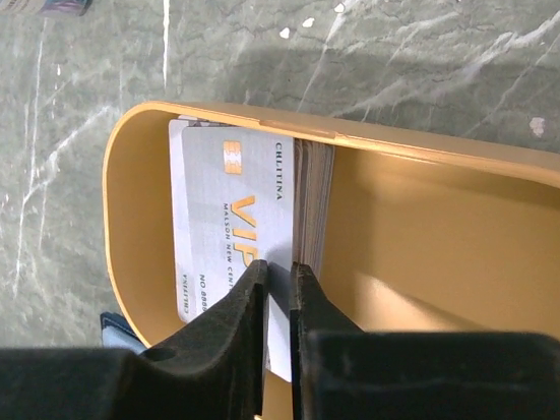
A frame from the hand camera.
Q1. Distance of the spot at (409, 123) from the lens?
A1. Approx. 142 millimetres

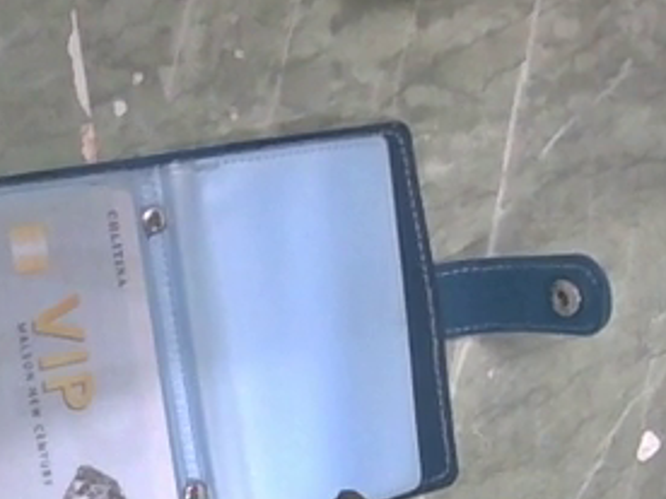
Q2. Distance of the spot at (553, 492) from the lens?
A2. Approx. 327 millimetres

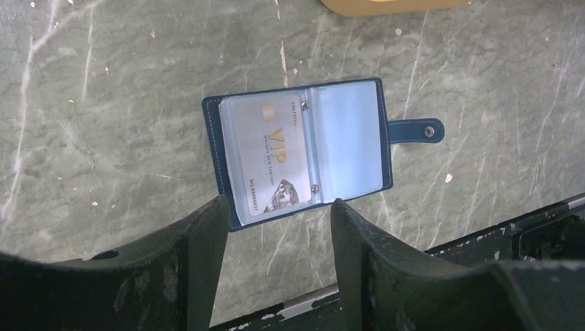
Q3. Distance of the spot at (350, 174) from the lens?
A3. Approx. 255 millimetres

